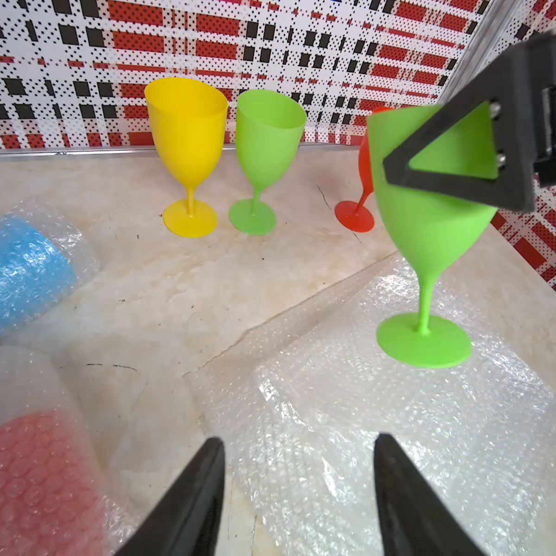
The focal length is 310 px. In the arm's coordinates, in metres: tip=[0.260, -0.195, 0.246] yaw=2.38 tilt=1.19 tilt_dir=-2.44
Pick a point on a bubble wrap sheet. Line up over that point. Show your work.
Bubble wrap sheet: at (300, 394)
Spot straight below the gripper: (229, 523)
Gap right in the picture ~ 0.063 m
Gap up in the picture ~ 0.107 m
Picture right, in the arm's axes = (cos(yaw), sin(yaw)) = (cos(2.38), sin(2.38)) = (-0.724, 0.690)
Picture up, in the arm's axes = (-sin(yaw), cos(yaw)) = (-0.690, -0.724)
Move = gap right * picture right + gap up * picture up = 0.063 * (-0.724, 0.690) + 0.107 * (-0.690, -0.724) = (-0.119, -0.034) m
New position = tip + move = (0.260, -0.195) + (-0.119, -0.034) = (0.141, -0.229) m
Length of the move = sqrt((-0.119)**2 + (-0.034)**2) = 0.124 m
Lined up before moving (within 0.02 m)? 0.124 >= 0.02, so no
